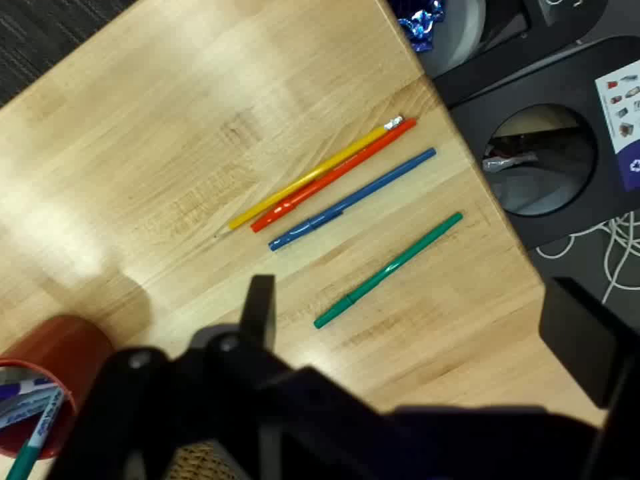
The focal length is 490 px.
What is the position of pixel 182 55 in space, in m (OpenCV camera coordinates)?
(-0.101, -0.135, 0.358)

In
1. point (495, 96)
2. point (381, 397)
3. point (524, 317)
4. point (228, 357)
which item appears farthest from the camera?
point (495, 96)

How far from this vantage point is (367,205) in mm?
395

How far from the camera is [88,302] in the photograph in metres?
0.430

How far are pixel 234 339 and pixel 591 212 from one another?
37.52 inches

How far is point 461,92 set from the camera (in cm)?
84.1

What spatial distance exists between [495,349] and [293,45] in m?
0.304

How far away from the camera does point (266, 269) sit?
0.414 meters

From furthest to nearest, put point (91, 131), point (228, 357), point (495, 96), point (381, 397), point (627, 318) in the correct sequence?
point (627, 318) > point (495, 96) > point (381, 397) > point (91, 131) > point (228, 357)

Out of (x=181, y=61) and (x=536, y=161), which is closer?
(x=181, y=61)

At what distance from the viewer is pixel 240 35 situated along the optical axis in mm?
354

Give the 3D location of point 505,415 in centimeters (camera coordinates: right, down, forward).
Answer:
(3.5, 3.3, 9.3)

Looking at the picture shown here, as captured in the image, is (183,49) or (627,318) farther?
(627,318)

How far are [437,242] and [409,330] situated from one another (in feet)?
0.272

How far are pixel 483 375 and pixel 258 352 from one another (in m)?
0.375

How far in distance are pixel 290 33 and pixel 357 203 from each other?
137mm

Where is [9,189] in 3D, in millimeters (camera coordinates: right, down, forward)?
(-250, -41, 395)

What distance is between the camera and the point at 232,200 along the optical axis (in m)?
0.395

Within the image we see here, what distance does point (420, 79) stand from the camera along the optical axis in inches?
14.30

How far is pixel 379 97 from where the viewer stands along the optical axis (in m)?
0.368

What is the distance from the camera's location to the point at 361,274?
41.2 centimetres

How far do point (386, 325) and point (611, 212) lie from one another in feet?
2.263

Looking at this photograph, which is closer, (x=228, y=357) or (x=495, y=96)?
(x=228, y=357)
